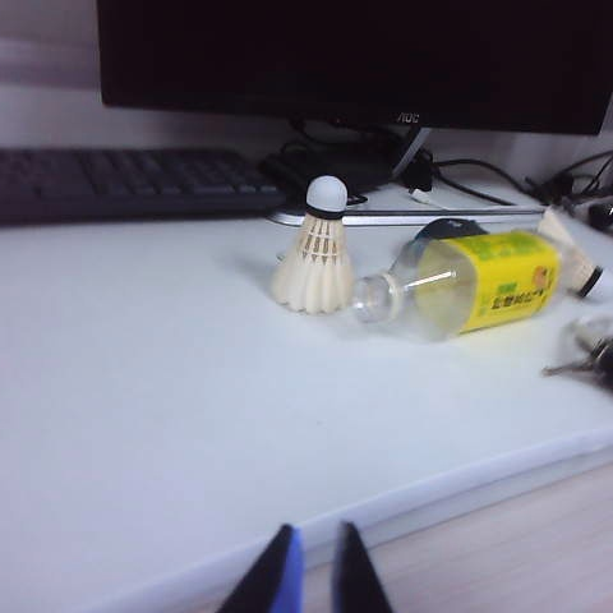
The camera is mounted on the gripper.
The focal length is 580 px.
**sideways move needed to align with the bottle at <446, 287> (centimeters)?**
4.9 to the right

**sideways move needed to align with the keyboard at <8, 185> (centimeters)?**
25.9 to the left

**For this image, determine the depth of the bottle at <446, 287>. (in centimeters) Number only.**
36.4

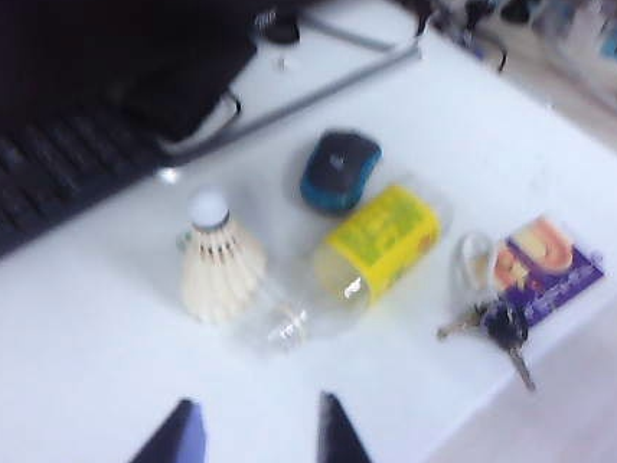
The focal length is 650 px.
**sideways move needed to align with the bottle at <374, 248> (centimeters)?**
4.1 to the right

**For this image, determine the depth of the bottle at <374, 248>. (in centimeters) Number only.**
47.5

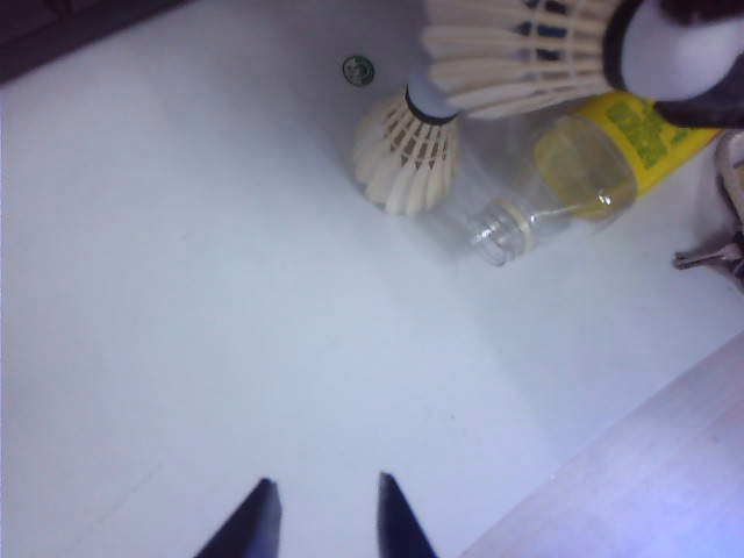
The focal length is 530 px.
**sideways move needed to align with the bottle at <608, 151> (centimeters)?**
11.4 to the right

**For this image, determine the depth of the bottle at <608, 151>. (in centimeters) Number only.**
24.8

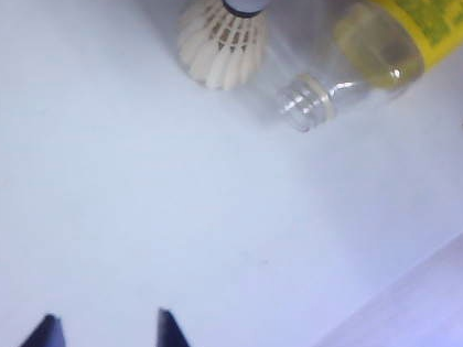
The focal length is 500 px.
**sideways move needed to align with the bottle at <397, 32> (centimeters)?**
13.7 to the right

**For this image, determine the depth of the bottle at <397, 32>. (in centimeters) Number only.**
27.4

